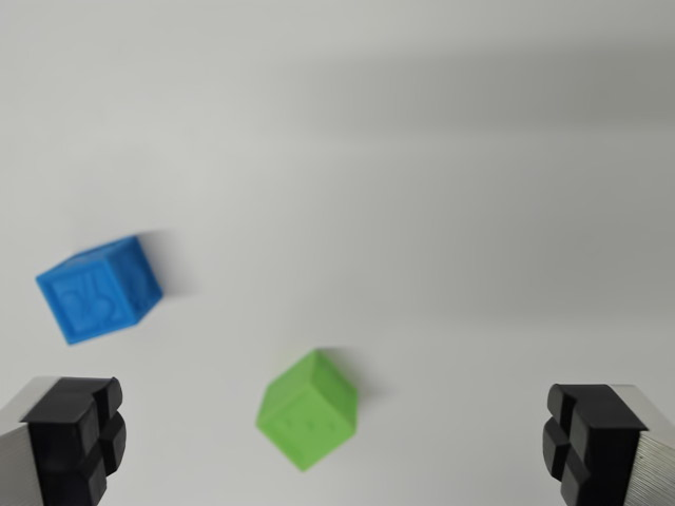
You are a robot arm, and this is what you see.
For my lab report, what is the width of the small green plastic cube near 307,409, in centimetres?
8 cm

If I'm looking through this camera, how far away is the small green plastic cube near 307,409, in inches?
15 in

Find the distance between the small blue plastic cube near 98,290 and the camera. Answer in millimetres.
367 mm

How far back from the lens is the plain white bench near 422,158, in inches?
15 in

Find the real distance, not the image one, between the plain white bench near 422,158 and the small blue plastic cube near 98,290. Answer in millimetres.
244 mm

